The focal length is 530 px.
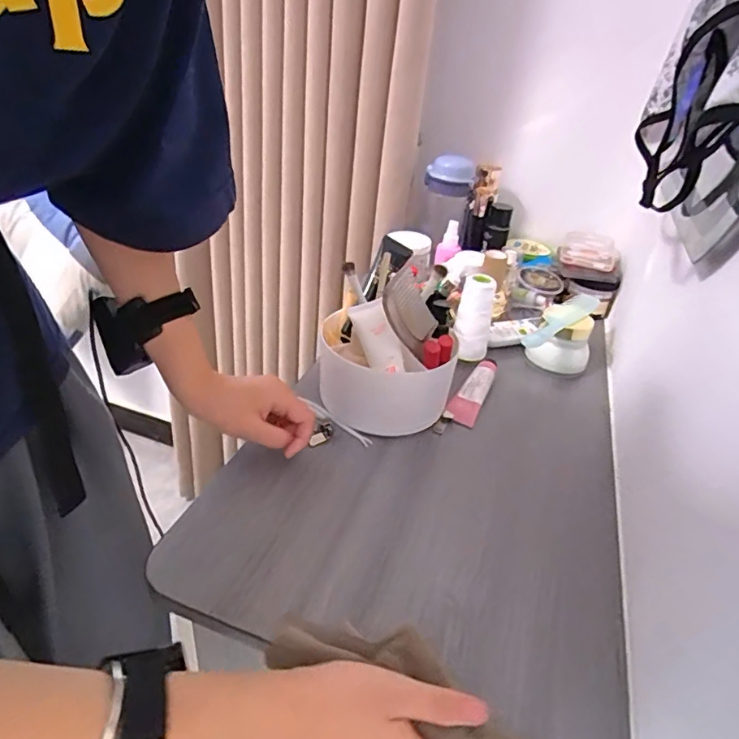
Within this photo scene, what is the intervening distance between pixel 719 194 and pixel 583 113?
404mm

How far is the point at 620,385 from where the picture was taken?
0.648m

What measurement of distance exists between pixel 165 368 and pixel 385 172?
1.753ft

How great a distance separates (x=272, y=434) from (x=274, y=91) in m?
0.619

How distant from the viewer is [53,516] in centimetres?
52.3

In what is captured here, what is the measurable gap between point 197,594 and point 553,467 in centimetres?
35.7

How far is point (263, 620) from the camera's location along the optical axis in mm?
378

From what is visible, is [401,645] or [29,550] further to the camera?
[29,550]

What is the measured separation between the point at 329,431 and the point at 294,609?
0.640 ft

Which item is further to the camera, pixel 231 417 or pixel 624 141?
pixel 624 141

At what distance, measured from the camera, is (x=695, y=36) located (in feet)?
1.407

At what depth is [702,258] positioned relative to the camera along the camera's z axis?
43.9 cm

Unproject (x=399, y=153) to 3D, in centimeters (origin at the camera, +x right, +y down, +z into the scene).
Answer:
(4.7, -33.5, 82.4)

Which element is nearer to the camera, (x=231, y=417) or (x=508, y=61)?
(x=231, y=417)

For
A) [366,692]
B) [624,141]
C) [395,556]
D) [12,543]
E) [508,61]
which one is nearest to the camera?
[366,692]

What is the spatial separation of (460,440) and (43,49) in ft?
1.518

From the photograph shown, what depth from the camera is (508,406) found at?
62.5 centimetres

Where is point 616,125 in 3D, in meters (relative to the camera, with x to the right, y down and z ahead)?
(0.335, -0.331, 0.722)

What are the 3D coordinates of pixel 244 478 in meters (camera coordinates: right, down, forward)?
(-0.114, 0.100, 0.488)

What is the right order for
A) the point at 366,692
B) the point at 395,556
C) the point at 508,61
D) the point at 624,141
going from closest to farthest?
the point at 366,692 < the point at 395,556 < the point at 624,141 < the point at 508,61

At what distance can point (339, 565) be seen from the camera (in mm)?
419

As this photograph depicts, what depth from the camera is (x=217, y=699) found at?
11.34 inches

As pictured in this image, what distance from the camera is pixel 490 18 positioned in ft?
2.938
